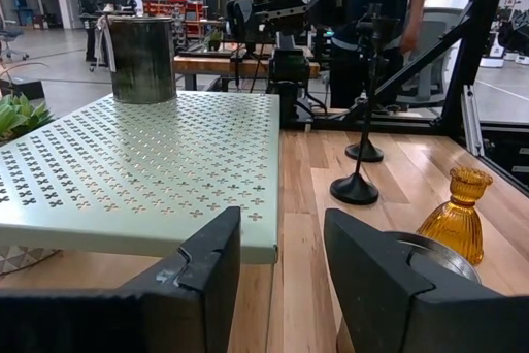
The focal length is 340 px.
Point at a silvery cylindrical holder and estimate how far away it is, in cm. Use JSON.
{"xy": [141, 34], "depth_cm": 35.9}
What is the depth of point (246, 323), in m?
0.29
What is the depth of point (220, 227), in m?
0.09
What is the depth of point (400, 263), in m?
0.07
